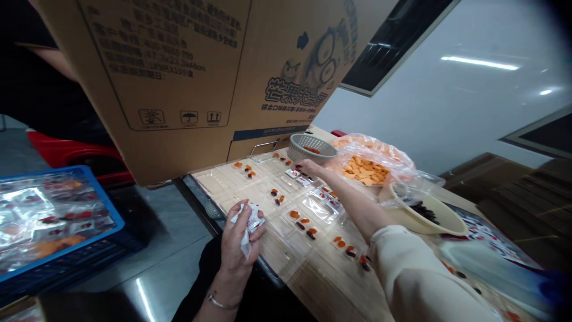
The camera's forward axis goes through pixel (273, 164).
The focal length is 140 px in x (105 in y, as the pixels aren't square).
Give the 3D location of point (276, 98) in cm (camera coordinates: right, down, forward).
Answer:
(0.9, -24.4, 39.2)

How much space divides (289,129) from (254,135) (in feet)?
0.699

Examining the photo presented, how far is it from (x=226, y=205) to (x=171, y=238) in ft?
2.493

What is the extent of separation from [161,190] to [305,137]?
44.19 inches

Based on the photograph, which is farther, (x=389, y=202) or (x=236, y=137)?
(x=389, y=202)

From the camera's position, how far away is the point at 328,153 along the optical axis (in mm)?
697

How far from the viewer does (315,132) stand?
1165 millimetres

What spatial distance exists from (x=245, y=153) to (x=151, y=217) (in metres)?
0.886

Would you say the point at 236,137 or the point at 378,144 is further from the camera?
the point at 378,144

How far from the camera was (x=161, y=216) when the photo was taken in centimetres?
87.7

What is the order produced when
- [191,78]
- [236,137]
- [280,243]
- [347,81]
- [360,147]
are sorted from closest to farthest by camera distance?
[191,78], [280,243], [236,137], [360,147], [347,81]

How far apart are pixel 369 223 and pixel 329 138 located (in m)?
0.954

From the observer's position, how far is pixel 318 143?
2.377 ft

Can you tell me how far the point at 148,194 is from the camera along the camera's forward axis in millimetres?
985

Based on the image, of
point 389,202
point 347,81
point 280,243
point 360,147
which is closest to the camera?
point 280,243

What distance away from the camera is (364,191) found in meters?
0.604

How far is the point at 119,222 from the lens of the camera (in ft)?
1.608

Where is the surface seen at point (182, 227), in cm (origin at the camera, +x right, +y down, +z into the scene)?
(-55.1, 50.3, 85.0)

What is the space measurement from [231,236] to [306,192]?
1.033 feet

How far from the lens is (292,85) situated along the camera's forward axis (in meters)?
0.389

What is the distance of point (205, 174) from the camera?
1.389ft

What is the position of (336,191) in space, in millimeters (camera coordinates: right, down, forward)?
(169, 93, 370)

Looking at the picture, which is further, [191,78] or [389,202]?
[389,202]
